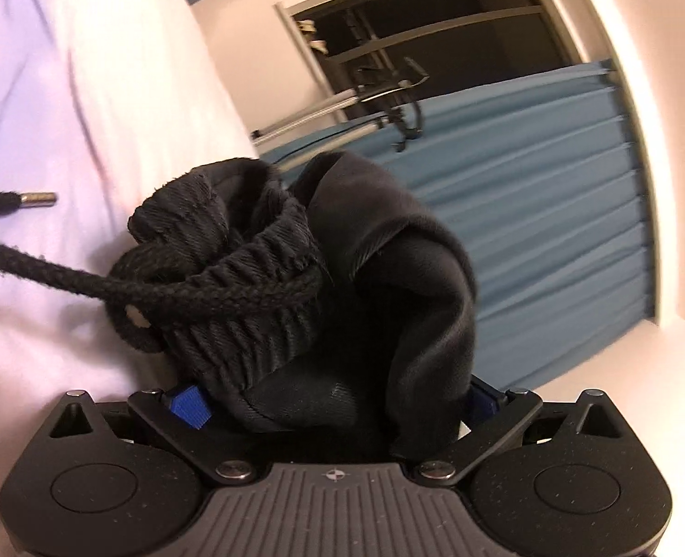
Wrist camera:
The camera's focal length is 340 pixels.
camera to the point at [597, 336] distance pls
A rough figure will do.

174 cm

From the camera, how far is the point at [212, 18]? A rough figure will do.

120 cm

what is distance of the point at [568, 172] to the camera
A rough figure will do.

143 cm

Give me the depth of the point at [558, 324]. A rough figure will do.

171 cm

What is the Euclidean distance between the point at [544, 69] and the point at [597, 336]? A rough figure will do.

164 cm

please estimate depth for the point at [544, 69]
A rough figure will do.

140 cm

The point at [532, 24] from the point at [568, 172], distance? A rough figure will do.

91 cm

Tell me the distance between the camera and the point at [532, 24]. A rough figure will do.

133 cm

